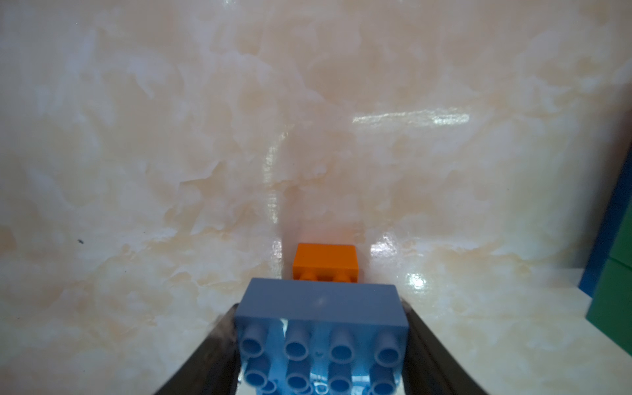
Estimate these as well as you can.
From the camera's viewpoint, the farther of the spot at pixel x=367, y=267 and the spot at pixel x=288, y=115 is the spot at pixel x=367, y=267.
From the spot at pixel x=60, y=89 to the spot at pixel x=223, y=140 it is 8.3 cm.
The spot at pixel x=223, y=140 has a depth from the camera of 11.2 cm.
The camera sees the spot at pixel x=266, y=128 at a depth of 10.9 cm.
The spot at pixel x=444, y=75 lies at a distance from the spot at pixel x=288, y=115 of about 7.2 cm.
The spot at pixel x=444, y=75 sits 9.8 cm from the camera.
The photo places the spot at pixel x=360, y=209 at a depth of 11.8 cm.
